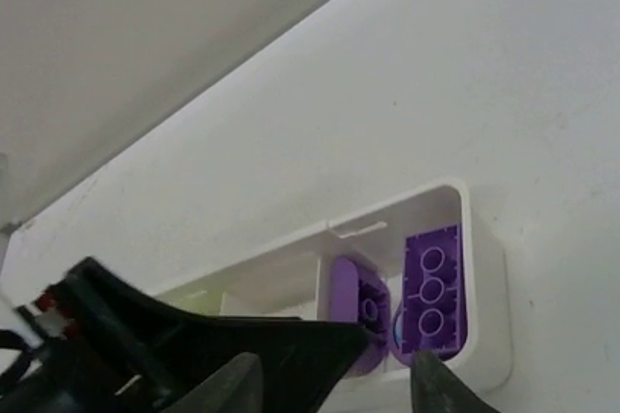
What's the approach distance from the fingertips to the purple bricks at pixel (430, 290)?
about 4.0 inches
Please report the left/right offset of the purple bricks at pixel (430, 290) from the gripper.
right 1.6 inches
